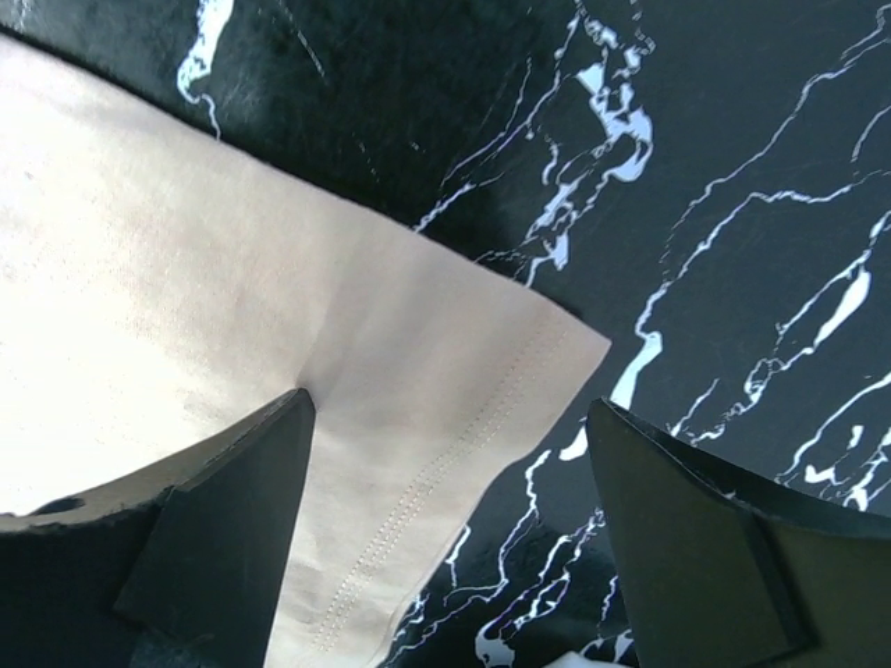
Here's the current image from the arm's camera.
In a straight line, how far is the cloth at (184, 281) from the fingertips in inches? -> 2.9 inches
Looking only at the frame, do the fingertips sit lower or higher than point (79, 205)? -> lower
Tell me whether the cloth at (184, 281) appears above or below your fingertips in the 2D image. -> above
